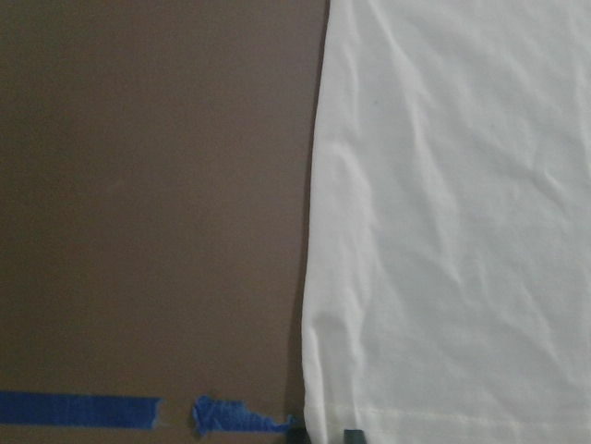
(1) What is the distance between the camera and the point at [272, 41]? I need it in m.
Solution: Estimated at 0.180 meters.
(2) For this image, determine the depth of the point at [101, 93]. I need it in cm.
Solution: I'd estimate 16.3 centimeters.
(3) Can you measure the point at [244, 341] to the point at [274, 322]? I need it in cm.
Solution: 1.3 centimeters or so.
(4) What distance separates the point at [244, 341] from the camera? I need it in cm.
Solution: Maybe 15.7 centimeters.
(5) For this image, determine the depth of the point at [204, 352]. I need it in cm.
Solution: 15.4 centimeters.
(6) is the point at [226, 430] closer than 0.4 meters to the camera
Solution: Yes.
